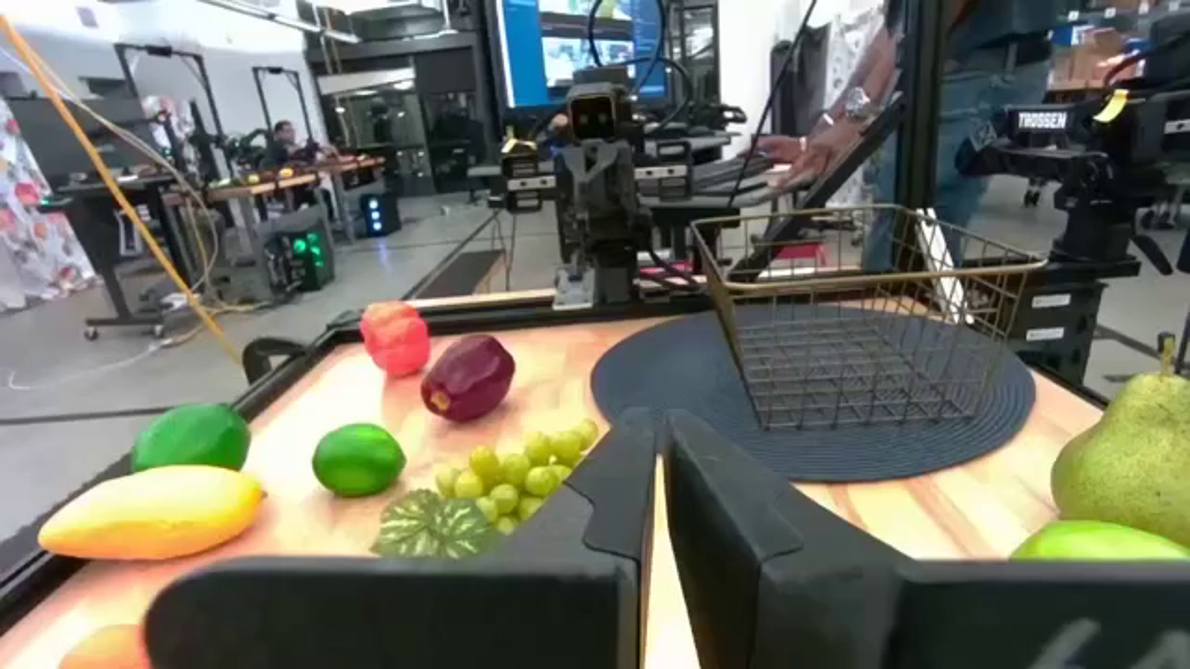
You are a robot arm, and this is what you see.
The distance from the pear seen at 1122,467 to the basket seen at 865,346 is 0.307 m.
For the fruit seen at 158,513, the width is 0.056 m.
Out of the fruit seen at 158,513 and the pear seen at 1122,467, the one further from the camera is the fruit.
